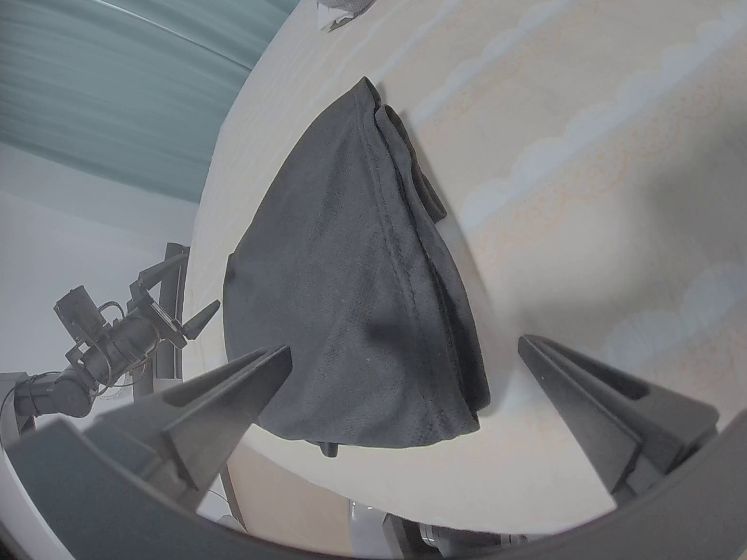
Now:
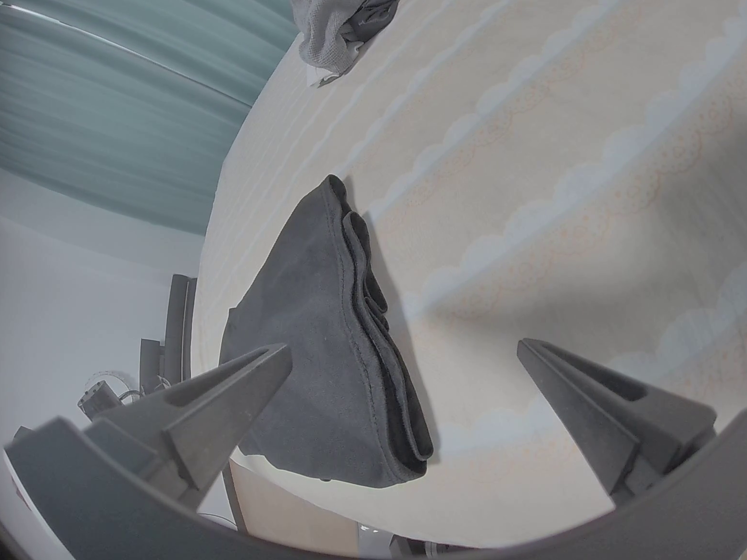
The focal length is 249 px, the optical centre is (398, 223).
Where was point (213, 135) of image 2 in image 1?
[213, 100]
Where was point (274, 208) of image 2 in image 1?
[276, 153]
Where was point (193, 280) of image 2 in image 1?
[187, 248]
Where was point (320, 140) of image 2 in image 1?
[331, 77]
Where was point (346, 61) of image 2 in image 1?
[363, 0]
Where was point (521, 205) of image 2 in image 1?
[581, 105]
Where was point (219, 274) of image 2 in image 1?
[214, 234]
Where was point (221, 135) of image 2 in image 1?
[221, 100]
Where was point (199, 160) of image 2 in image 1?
[198, 125]
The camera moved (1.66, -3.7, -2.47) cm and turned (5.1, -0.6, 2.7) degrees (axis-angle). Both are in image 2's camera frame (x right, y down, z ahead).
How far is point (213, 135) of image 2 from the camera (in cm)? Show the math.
Match in image 1: (213, 100)
Lens distortion: too large to triangulate
Estimated depth ~ 144.6 cm
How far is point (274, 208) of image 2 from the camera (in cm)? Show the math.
Match in image 1: (276, 153)
Lens distortion: too large to triangulate
Estimated depth ~ 34.9 cm
